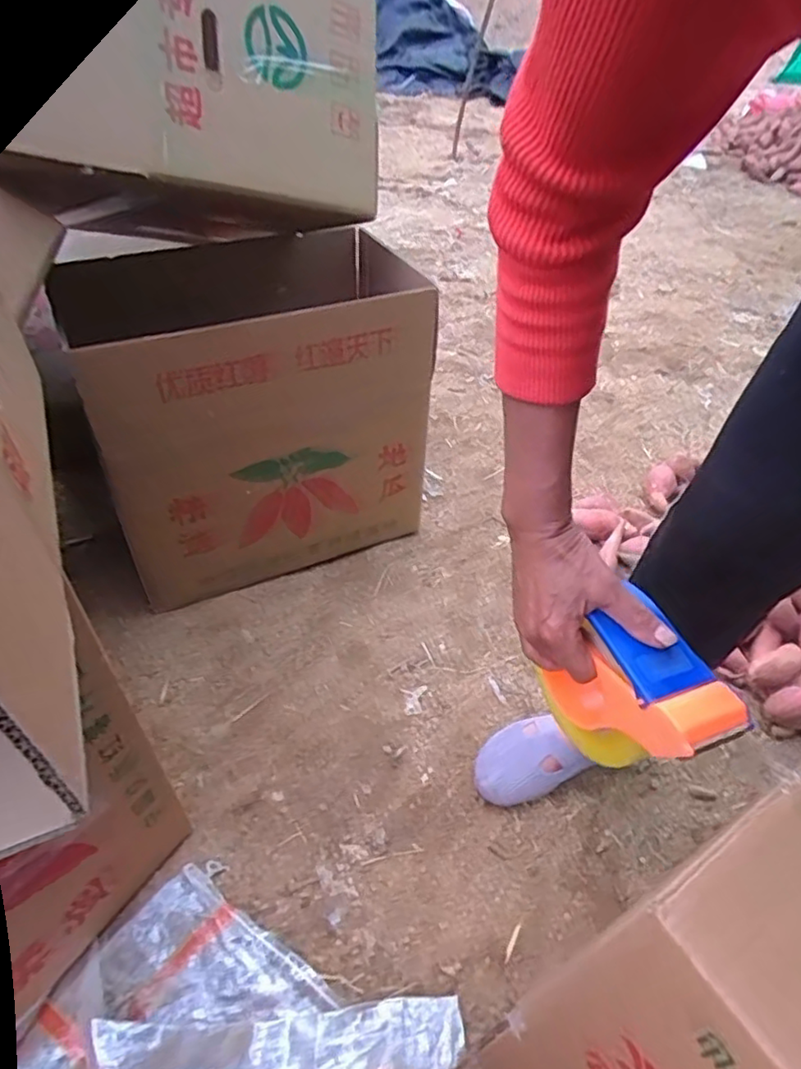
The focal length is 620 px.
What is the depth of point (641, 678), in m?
0.442
